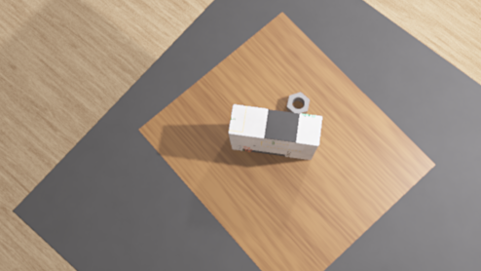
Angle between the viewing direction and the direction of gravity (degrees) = 17°
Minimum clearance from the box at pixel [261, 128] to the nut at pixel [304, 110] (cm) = 2.7 centimetres
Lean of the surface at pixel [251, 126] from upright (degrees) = 90°
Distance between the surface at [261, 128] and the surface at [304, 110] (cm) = 13.0 centimetres
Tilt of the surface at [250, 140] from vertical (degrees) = 1°
